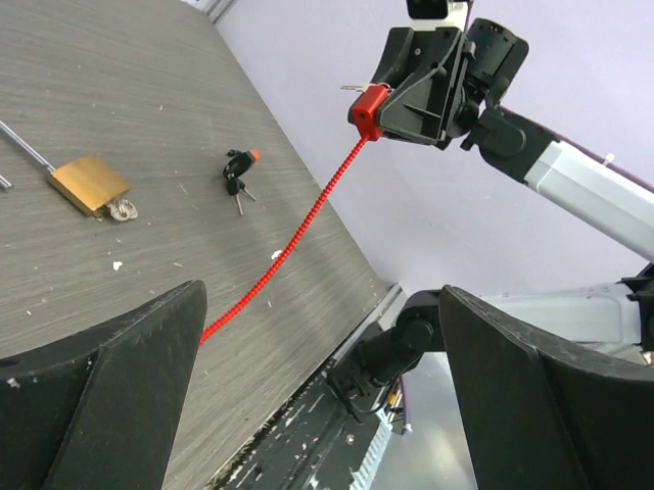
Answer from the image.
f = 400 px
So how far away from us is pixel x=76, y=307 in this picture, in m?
0.298
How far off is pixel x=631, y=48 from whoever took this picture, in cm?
62.8
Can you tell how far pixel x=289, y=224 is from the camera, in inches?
24.8
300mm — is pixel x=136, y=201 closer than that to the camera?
no
